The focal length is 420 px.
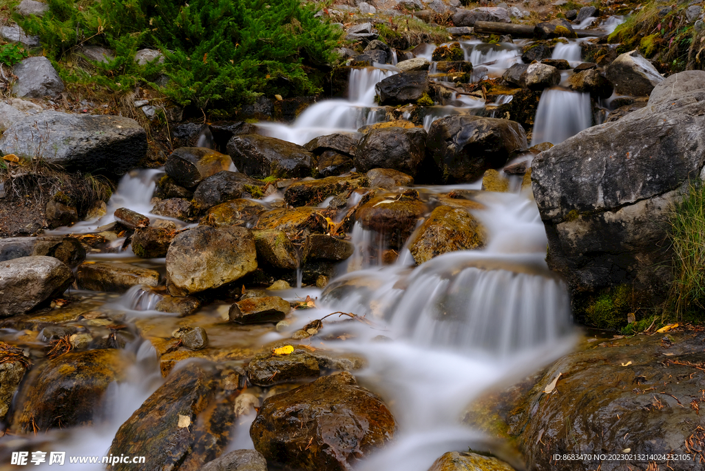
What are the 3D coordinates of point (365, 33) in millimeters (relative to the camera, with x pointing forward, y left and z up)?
(12711, -409, 6149)

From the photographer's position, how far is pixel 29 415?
3.12 meters

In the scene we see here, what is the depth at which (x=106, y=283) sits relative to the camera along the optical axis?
4.90 metres

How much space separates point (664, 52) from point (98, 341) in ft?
34.1

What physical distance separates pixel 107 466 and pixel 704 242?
4.01 meters

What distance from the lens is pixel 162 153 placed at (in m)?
8.26

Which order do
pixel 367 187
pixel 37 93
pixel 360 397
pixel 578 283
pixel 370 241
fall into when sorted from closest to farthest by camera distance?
pixel 360 397 < pixel 578 283 < pixel 370 241 < pixel 367 187 < pixel 37 93

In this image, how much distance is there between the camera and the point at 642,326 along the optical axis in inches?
114

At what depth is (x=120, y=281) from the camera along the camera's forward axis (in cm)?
488

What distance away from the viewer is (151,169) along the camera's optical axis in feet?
25.6

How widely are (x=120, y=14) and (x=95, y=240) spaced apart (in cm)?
560

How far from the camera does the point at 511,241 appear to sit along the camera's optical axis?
4.59m

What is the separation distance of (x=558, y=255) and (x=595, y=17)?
15.4 meters

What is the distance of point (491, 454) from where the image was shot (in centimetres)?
241

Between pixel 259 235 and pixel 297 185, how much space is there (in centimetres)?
149

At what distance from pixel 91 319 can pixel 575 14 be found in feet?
60.6

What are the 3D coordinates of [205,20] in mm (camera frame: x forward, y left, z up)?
(8922, 3145, 4596)

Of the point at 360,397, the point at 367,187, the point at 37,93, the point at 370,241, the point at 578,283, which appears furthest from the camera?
the point at 37,93

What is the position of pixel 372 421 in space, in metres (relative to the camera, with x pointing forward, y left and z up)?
(2.62, -0.12, -1.17)

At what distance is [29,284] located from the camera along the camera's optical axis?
4.21 metres

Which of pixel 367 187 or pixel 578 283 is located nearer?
pixel 578 283

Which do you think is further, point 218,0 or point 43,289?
point 218,0

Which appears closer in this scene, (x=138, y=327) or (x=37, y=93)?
(x=138, y=327)
